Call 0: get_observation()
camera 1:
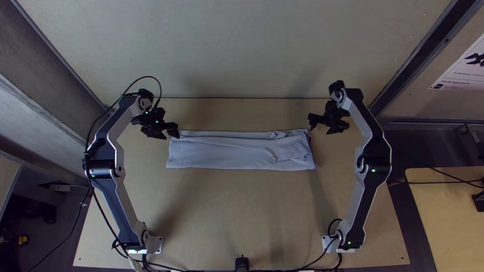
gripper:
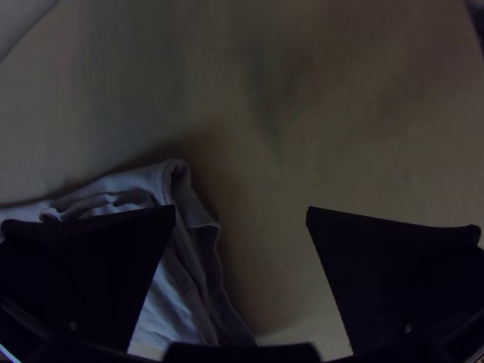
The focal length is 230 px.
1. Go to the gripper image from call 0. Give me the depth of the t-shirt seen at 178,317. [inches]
5.5 inches
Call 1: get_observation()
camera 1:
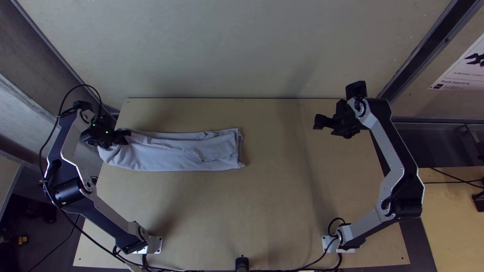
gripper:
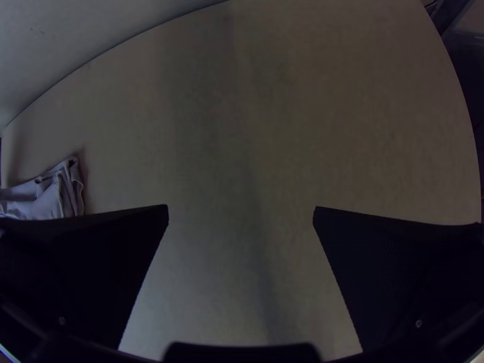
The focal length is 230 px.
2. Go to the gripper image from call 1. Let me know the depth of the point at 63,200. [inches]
12.7 inches
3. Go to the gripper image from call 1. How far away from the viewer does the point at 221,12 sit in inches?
10.6 inches
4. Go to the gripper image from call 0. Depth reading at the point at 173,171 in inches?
5.9 inches
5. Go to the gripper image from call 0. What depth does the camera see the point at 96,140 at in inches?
6.3 inches
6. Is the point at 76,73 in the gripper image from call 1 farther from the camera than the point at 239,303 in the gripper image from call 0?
yes
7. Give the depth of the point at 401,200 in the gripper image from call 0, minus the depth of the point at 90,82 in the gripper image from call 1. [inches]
-7.1 inches
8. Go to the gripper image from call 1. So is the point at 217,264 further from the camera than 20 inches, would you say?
no
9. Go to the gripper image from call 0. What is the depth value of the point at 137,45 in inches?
5.5 inches
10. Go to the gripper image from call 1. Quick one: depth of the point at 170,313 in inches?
11.7 inches
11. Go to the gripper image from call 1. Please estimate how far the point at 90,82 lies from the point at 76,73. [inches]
2.6 inches
